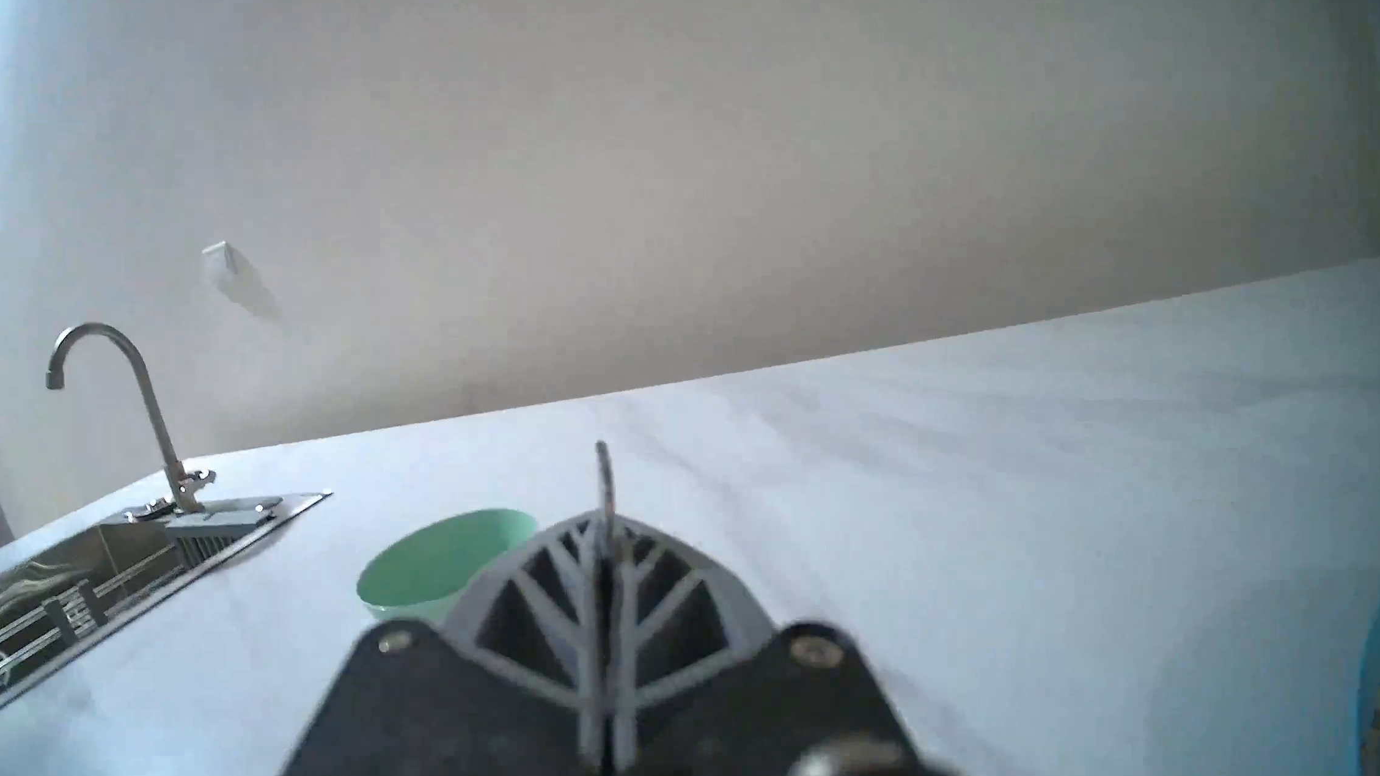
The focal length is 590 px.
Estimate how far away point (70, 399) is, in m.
1.36
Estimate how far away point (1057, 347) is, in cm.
55.1
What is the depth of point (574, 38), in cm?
85.1
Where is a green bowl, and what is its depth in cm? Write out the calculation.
Location: (427, 569)
Edges: (373, 610), (502, 508)
Apparent size = sqrt((502 - 373)^2 + (610 - 508)^2) = 164 px
Real size ≈ 10.4 cm
Distance = focal length * real size / apparent size = 590 * 10.4 / 164 = 37.4 cm
